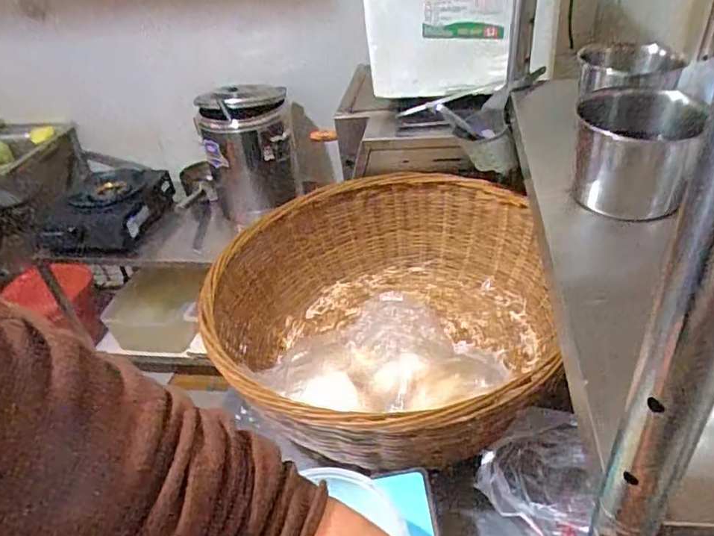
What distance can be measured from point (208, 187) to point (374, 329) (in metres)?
1.25

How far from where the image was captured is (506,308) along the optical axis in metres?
0.97

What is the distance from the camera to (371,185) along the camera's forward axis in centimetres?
108.9

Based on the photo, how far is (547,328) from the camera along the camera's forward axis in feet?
2.94

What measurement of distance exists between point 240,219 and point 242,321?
947 mm

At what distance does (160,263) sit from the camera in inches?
73.05

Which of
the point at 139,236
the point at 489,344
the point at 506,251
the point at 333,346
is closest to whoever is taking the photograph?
the point at 333,346

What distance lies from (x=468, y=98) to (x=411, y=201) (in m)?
0.24

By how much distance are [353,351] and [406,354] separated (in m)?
0.10

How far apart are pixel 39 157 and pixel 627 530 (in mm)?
2145

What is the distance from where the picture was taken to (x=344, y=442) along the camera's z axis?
0.64 m

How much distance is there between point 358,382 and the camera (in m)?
0.72

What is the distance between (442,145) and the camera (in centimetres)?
103.7

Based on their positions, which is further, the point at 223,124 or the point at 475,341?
the point at 223,124

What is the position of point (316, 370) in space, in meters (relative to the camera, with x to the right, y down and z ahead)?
(-0.053, 0.137, 0.739)

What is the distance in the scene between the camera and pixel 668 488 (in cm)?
27.8

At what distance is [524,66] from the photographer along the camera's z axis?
0.86 meters

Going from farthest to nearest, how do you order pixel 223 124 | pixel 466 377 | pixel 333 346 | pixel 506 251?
pixel 223 124 > pixel 506 251 > pixel 333 346 > pixel 466 377

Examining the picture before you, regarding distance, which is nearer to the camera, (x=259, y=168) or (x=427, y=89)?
(x=427, y=89)

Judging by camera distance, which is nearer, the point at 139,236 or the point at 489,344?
the point at 489,344

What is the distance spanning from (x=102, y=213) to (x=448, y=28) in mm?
1374

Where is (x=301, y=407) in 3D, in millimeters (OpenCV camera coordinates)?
(-62, 159, 630)

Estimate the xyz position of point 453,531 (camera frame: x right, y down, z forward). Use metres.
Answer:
(0.128, 0.347, 0.714)
